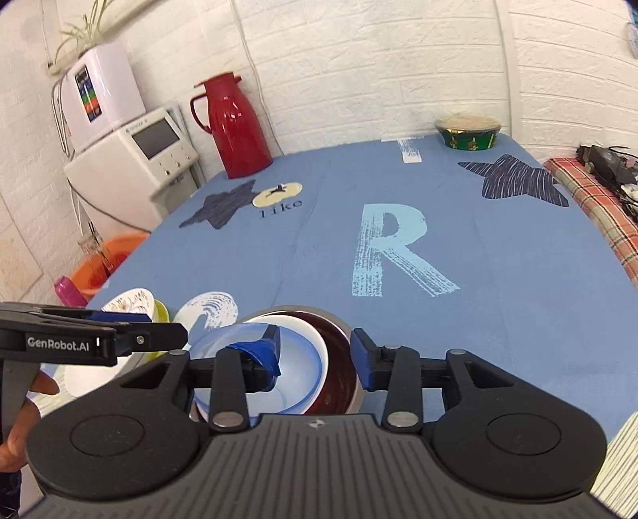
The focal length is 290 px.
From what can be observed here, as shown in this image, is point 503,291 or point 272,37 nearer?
point 503,291

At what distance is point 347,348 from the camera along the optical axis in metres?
0.21

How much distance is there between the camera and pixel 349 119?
0.72 metres

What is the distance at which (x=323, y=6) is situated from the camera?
53.4 cm

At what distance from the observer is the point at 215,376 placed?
0.07 m

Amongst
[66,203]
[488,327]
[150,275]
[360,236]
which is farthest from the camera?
[66,203]

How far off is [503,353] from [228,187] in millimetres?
690

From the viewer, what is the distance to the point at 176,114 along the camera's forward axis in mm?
786

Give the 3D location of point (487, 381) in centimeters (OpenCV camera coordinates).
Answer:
(4.9, 3.5, 7.1)

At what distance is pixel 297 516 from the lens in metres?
0.03

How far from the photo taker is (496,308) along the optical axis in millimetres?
246

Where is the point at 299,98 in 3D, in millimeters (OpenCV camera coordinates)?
(-51, -432, 710)

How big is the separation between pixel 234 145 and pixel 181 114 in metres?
0.28

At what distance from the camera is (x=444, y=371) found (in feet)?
0.27

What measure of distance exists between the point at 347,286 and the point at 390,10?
2.186ft

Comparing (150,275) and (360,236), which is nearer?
(360,236)

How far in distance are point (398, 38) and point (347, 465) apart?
789mm
